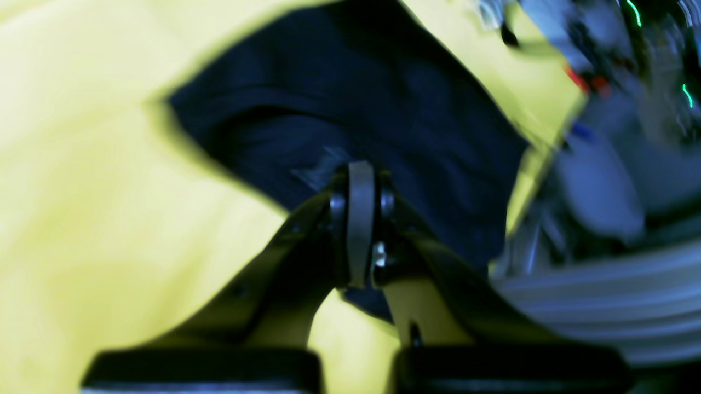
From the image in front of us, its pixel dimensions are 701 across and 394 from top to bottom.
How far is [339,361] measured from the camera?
17.9cm

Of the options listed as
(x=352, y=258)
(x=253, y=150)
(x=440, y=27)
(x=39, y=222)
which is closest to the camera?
(x=352, y=258)

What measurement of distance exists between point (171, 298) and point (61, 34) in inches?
7.38

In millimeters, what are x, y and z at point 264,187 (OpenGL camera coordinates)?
(-63, 8, -205)

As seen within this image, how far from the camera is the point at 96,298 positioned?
5.90 inches

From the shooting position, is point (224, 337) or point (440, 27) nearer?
point (224, 337)

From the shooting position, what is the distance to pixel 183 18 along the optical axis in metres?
0.23

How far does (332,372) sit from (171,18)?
280 millimetres

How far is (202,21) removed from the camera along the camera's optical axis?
0.24 m

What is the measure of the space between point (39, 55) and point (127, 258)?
5.58 inches

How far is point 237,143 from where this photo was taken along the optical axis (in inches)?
8.22

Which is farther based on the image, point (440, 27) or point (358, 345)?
point (440, 27)

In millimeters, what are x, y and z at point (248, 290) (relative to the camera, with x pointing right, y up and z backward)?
(-23, -19, -64)

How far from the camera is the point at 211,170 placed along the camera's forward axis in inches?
7.71

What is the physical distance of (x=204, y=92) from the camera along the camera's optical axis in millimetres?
210

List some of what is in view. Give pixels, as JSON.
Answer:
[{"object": "T-shirt", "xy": [384, 110]}]

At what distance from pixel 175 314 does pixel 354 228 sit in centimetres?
12.7

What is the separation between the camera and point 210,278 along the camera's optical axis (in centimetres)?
17.2
